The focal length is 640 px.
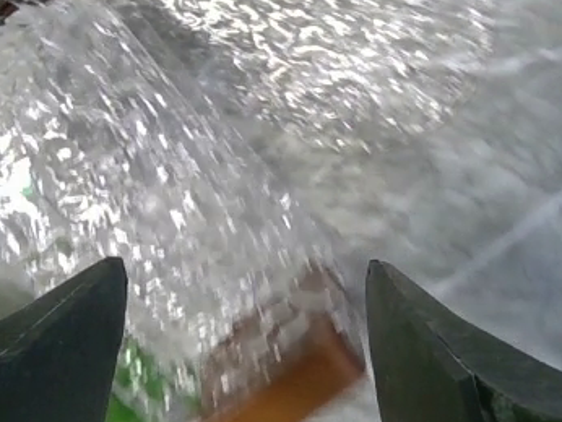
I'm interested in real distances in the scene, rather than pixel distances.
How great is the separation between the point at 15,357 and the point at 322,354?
0.370 ft

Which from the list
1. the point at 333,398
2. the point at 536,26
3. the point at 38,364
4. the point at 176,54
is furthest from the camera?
the point at 176,54

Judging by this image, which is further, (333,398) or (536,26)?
(536,26)

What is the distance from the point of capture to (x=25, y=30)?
0.605 ft

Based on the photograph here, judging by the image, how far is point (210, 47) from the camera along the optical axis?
29.1 cm

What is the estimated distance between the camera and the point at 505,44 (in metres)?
0.275

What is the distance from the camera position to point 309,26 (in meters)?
0.284

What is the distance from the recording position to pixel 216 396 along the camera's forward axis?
0.644 ft

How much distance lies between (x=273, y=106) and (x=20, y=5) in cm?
13.0

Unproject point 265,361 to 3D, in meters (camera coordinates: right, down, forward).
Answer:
(-0.005, 0.045, 0.194)

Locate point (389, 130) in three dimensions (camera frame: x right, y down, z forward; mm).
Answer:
(48, -36, 286)

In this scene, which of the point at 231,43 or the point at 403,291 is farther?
the point at 231,43

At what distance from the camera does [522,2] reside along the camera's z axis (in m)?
0.272

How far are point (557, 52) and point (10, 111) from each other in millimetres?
220

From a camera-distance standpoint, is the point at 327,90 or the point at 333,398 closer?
the point at 333,398

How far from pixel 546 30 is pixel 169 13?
16.6cm

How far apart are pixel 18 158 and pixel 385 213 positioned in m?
0.163

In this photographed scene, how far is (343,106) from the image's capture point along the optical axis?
287 millimetres

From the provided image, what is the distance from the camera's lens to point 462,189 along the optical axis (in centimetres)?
28.5

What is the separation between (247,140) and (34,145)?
122 millimetres

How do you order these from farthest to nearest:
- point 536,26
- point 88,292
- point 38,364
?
point 536,26 → point 88,292 → point 38,364

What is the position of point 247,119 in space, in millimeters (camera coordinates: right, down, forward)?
(-15, -42, 293)

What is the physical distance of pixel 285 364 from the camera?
0.189 meters
